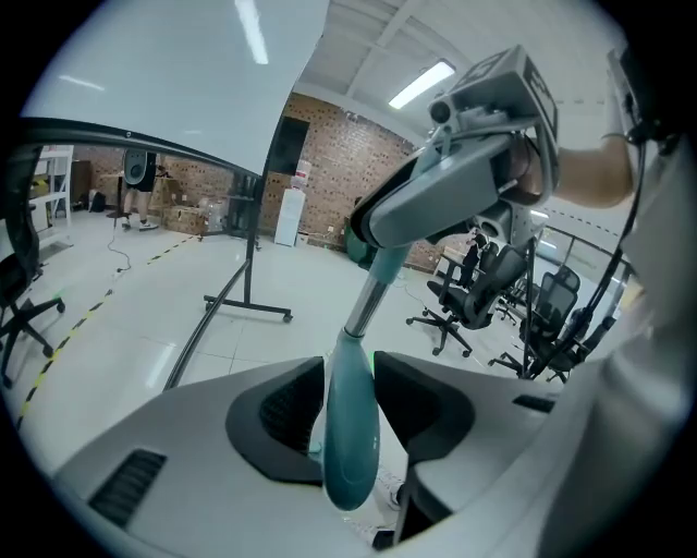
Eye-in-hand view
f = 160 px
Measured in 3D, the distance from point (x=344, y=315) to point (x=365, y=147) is 260.1 centimeters.
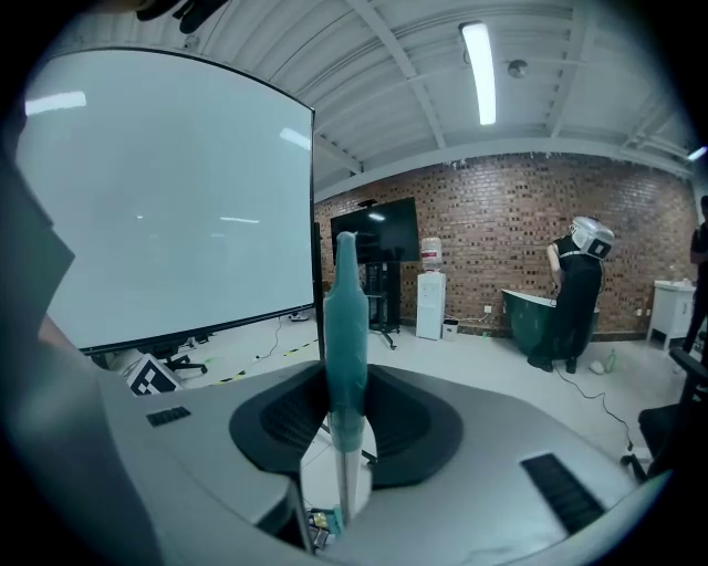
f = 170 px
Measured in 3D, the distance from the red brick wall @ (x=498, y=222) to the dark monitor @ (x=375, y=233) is 151.7 centimeters.
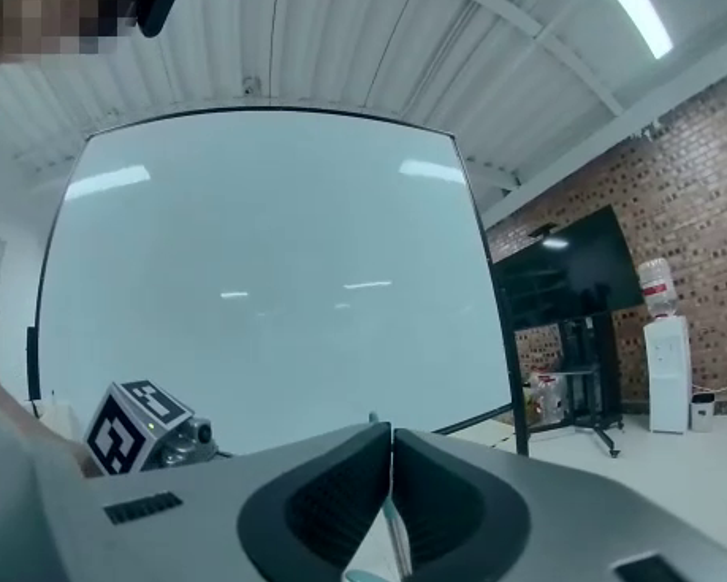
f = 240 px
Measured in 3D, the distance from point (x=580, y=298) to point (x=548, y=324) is 33.6 centimeters.
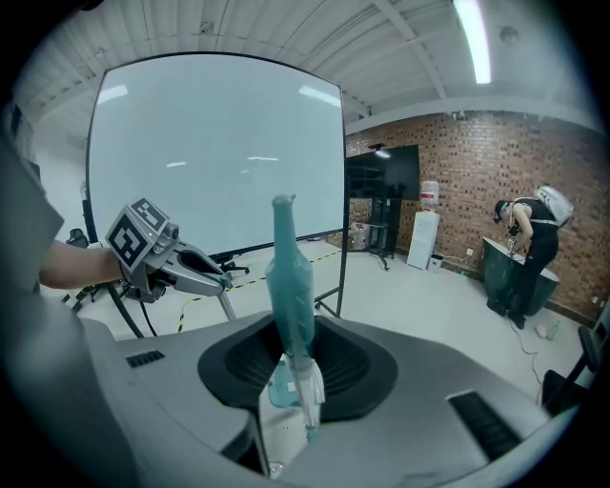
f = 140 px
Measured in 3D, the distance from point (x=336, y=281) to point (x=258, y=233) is 134.0 centimeters.
